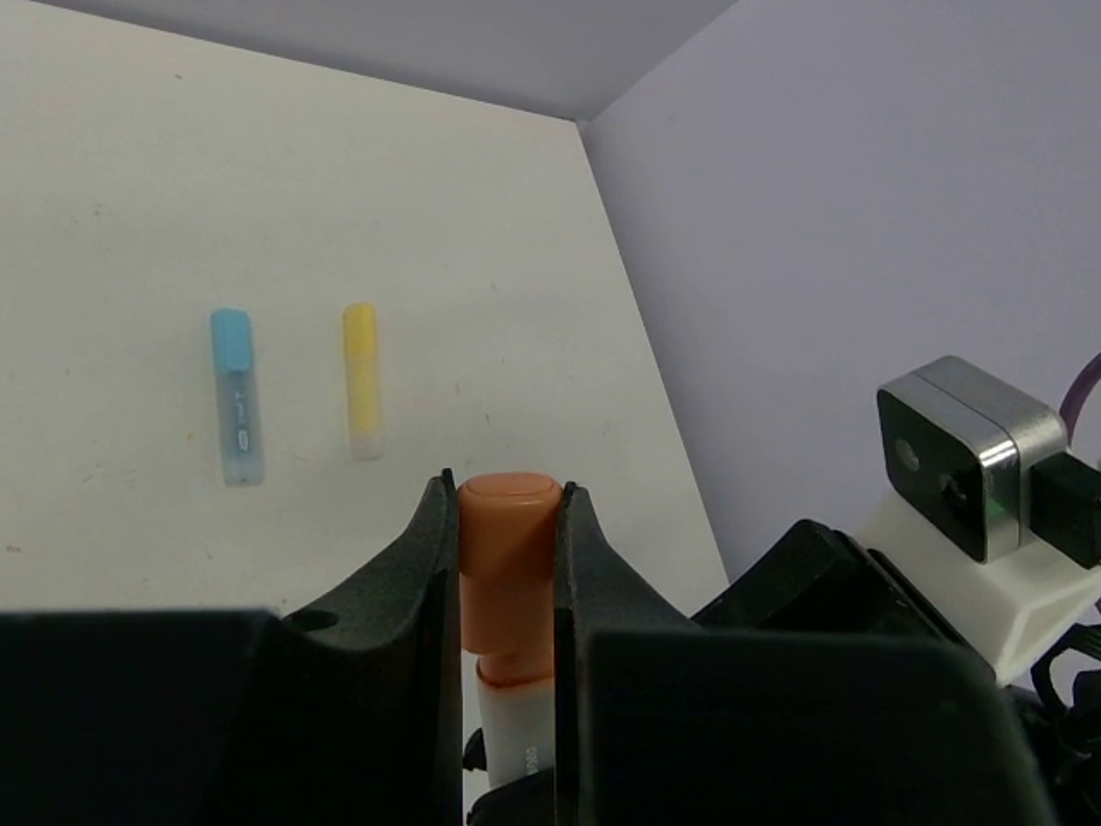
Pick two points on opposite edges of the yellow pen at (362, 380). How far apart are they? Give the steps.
Actual size: about 11.8 cm
Opposite edges: (358, 303), (367, 458)
Size in pixels = sqrt((367 - 358)^2 + (458 - 303)^2) = 155 px
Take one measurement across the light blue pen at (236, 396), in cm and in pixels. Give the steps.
Actual size: about 12.0 cm
Opposite edges: (228, 308), (245, 486)
Size in pixels = sqrt((245 - 228)^2 + (486 - 308)^2) = 179 px
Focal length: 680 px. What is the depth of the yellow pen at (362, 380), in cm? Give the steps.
Depth = focal length * actual size / size in pixels = 680 * 11.8 / 155 = 51.8 cm
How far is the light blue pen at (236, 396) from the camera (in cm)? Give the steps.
Depth = focal length * actual size / size in pixels = 680 * 12.0 / 179 = 45.6 cm
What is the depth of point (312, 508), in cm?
46.2
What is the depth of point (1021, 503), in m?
0.16
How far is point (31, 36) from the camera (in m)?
0.42
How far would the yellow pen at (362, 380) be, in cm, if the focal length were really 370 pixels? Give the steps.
Depth = focal length * actual size / size in pixels = 370 * 11.8 / 155 = 28.2 cm
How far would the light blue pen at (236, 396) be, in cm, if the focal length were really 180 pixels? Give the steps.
Depth = focal length * actual size / size in pixels = 180 * 12.0 / 179 = 12.1 cm
